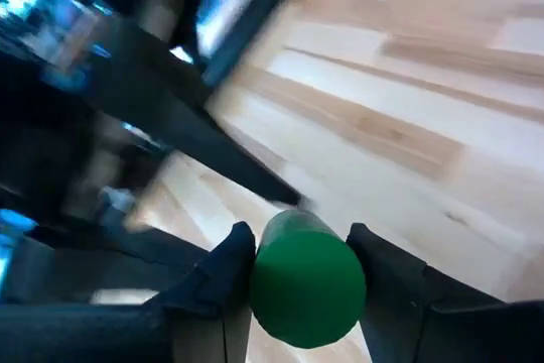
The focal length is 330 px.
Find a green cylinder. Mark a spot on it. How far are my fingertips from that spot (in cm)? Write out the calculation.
Where the fingertips would meet: at (298, 242), depth ≈ 11.0 cm
Green cylinder: at (308, 278), depth ≈ 7.9 cm
Forward = object depth − fingertip depth = 7.9 − 11.0 = -3.1 cm
Right of the fingertips ≈ 0.0 cm
Down from the fingertips ≈ 0.4 cm
Distance = √(forward² + right² + down²) = √((-3.1)² + 0.0² + 0.4²) = 3.1 cm
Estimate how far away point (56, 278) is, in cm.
10.7
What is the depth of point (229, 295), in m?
0.064
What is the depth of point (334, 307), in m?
0.080
